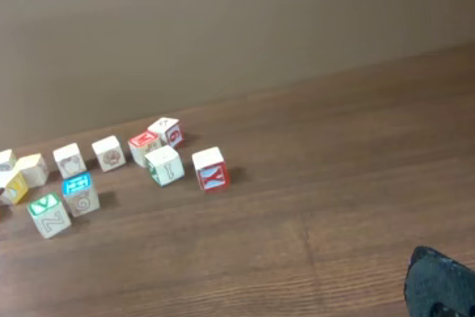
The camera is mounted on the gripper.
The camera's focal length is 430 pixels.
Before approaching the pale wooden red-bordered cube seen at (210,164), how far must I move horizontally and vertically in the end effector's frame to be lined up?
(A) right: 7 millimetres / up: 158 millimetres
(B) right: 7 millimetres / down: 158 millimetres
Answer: B
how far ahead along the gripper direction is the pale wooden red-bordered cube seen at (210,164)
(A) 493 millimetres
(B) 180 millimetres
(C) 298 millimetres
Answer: C
